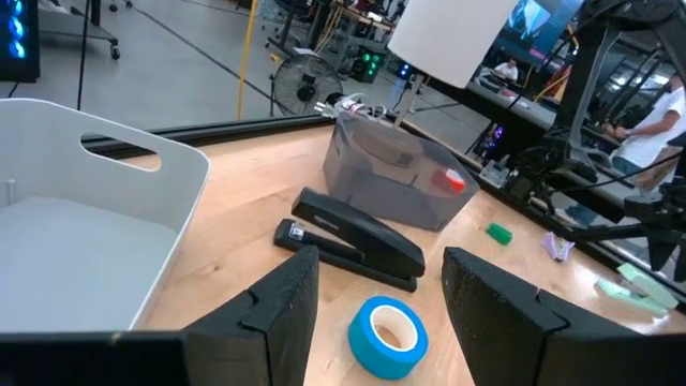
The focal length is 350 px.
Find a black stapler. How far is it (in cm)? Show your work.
Position in the image: (384, 257)
Edges: (344, 268), (363, 212)
Apparent size = √((363 - 344)² + (268 - 212)²) = 59 px
Real size ≈ 5.9 cm
Depth = focal length × real size / apparent size = 350 × 5.9 / 59 = 35.0 cm
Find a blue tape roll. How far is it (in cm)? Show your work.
Position in the image: (389, 360)
Edges: (357, 314), (417, 362)
Apparent size = √((417 - 357)² + (362 - 314)²) = 77 px
Real size ≈ 5.7 cm
Depth = focal length × real size / apparent size = 350 × 5.7 / 77 = 25.9 cm
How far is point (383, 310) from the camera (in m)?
0.30
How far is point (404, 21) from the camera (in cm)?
57.6
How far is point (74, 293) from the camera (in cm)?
22.5
